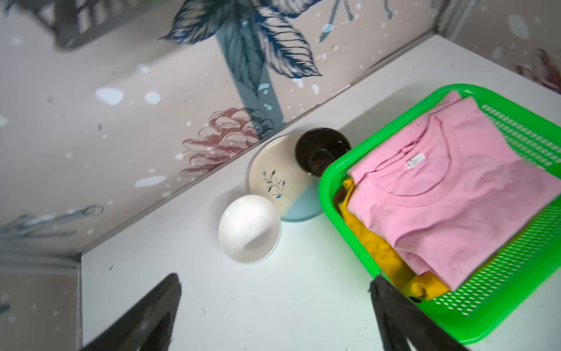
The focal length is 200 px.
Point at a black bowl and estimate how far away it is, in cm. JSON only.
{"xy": [322, 149], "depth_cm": 43.7}
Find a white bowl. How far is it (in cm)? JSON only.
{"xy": [248, 228], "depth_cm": 40.0}
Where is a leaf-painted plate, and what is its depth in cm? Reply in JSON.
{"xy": [280, 179], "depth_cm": 45.0}
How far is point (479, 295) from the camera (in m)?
0.26
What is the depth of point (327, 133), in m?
0.42
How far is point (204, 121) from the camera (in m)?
0.43
